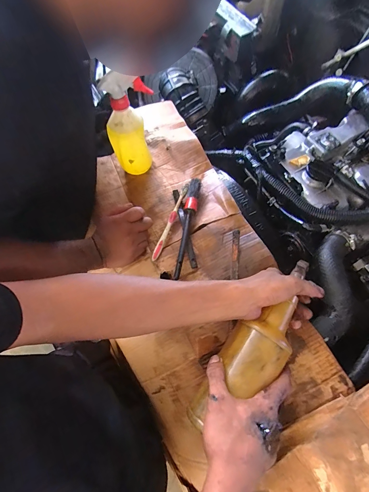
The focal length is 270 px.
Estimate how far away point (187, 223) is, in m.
0.501
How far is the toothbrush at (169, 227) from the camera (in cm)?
52.8
